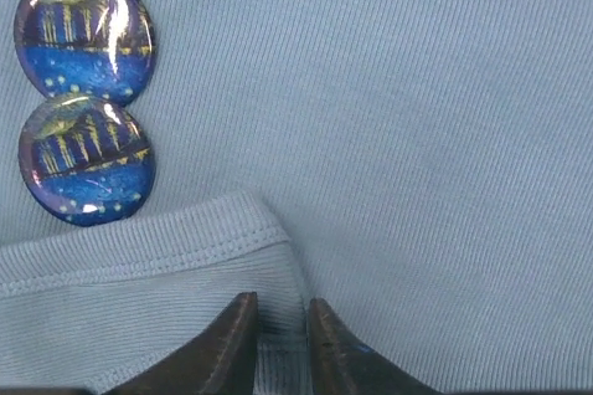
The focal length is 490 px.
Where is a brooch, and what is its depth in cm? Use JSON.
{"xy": [86, 159], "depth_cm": 15.7}
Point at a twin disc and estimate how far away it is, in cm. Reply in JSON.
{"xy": [84, 32], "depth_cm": 15.2}
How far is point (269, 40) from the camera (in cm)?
15.6
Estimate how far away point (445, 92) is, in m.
0.156
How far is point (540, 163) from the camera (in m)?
0.159
